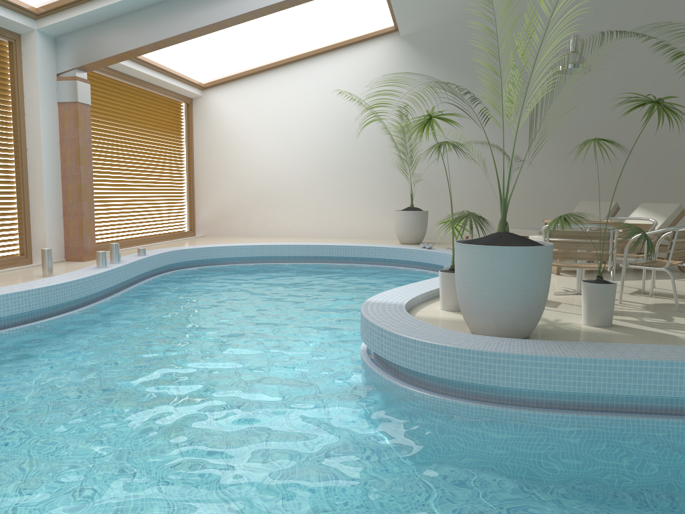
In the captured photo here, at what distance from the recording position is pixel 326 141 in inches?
494

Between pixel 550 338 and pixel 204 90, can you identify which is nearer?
pixel 550 338

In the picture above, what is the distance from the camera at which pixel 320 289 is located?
764 centimetres

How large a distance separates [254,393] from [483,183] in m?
9.40

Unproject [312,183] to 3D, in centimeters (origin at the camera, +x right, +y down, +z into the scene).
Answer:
(-65, -157, 1271)

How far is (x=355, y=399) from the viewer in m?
3.57

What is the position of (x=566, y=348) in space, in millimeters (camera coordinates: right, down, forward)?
(1315, 535, 3475)

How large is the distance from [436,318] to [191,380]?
1.91 metres

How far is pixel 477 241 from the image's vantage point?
4104 millimetres

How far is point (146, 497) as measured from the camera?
2417 millimetres

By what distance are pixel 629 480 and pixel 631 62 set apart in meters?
10.9

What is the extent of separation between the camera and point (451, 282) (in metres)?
4.91

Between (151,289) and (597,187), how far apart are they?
8.75m

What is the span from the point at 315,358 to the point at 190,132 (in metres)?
9.67

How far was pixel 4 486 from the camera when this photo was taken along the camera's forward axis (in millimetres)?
2499

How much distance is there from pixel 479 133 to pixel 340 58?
328 cm

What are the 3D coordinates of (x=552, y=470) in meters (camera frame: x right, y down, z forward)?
(0.95, 0.96, 2.67)

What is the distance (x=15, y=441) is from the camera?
9.69ft

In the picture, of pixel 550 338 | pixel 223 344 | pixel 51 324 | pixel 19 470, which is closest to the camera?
pixel 19 470

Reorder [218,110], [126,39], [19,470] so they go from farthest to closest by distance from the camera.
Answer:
[218,110]
[126,39]
[19,470]

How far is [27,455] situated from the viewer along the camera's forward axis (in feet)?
9.18

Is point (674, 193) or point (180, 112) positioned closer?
point (674, 193)

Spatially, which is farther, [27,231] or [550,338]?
[27,231]
